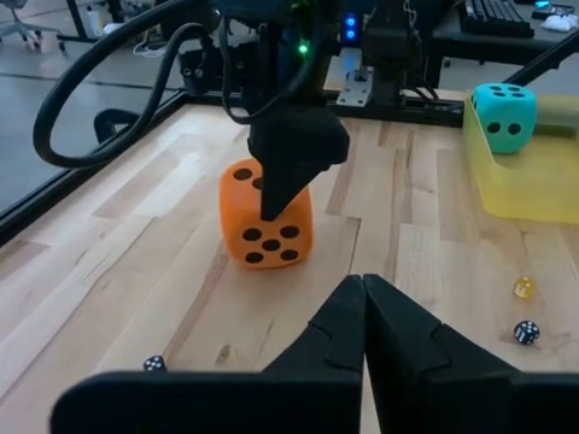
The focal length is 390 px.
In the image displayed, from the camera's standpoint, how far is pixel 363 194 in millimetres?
481

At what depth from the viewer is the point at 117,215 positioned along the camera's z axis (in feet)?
1.54

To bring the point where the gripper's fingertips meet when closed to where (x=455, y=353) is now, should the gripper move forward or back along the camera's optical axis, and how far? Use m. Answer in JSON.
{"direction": "back", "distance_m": 0.047}

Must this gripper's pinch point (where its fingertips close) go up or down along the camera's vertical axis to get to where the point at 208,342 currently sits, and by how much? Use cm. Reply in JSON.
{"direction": "down", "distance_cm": 8.2}

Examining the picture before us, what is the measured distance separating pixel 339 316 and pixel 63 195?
1.686ft

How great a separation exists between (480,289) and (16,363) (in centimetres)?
39.2

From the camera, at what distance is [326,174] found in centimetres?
52.4

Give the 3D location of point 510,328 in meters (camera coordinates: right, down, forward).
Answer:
(0.187, 0.095, 0.312)

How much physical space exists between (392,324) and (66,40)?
524.3 cm

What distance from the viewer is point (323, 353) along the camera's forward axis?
62mm

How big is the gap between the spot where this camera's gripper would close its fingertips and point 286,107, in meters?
0.18

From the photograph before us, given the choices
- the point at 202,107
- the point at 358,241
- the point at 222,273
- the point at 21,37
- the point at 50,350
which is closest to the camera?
the point at 50,350

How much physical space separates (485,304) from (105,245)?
0.38m

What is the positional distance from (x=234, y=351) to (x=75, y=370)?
0.391 feet

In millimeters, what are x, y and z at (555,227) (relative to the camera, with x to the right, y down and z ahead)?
(301, 11, 412)

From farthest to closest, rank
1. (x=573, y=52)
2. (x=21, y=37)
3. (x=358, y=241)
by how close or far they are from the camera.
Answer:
(x=21, y=37)
(x=573, y=52)
(x=358, y=241)

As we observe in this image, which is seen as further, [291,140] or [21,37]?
[21,37]

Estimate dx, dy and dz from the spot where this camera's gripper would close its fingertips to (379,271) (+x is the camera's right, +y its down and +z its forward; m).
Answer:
(0.067, 0.033, 0.266)

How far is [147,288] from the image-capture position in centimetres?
37.5

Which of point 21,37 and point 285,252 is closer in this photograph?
point 285,252

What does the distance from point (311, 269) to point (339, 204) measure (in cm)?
11.4

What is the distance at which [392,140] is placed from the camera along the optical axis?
23.51 inches

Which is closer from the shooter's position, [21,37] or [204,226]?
[204,226]

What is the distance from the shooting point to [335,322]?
0.244 feet

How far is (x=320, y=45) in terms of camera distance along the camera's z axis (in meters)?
0.28

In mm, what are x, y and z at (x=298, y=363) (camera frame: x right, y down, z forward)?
(2, 23, 60)

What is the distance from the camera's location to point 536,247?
38.7 cm
